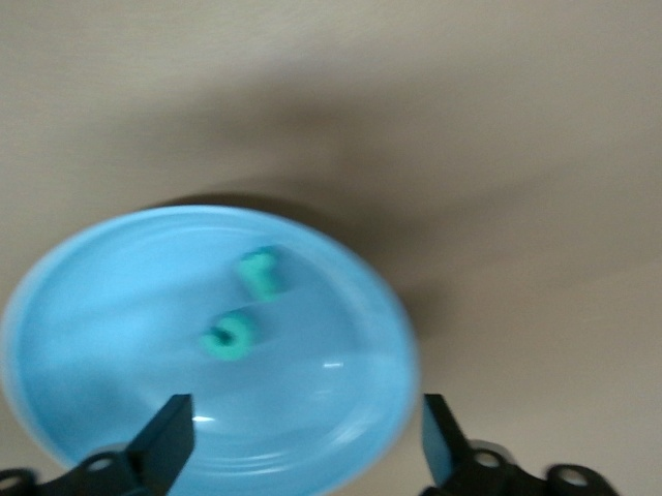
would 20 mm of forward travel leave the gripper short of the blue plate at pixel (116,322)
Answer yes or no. Yes
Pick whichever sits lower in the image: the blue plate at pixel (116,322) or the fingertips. The fingertips
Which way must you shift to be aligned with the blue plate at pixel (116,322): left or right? Left
